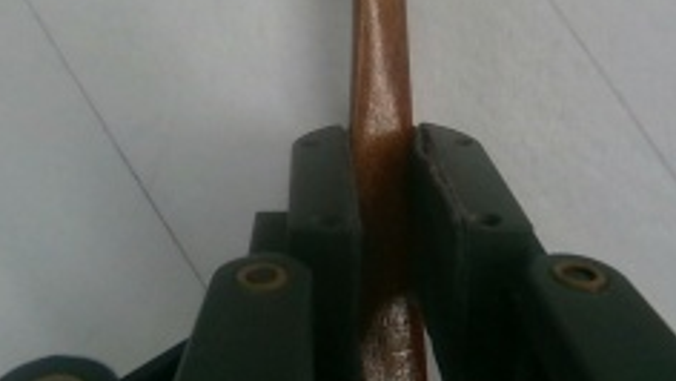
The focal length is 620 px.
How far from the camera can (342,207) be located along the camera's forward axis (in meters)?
0.078

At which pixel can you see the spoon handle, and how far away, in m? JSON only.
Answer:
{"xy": [379, 107], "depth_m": 0.097}

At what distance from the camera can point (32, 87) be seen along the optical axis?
131mm

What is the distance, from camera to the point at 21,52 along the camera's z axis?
131 millimetres

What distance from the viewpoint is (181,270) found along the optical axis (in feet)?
0.432

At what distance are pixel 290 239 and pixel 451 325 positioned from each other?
0.022m

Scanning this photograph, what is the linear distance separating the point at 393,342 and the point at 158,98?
2.88 inches

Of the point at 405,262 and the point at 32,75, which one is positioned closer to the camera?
the point at 405,262

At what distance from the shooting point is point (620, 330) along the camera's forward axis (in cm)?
6.2

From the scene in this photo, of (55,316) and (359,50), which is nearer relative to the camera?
(359,50)

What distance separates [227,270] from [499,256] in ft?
0.103

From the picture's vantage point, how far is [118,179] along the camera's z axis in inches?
5.18

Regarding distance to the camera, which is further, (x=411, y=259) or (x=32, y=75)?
(x=32, y=75)

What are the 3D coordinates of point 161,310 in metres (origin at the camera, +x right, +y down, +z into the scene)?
(-0.037, 0.025, 0.132)

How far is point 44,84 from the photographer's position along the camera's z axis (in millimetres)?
131

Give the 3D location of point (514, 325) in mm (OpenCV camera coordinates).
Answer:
(21, 16, 75)

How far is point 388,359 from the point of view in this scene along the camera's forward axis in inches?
3.60

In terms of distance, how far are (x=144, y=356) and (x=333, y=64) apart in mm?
73
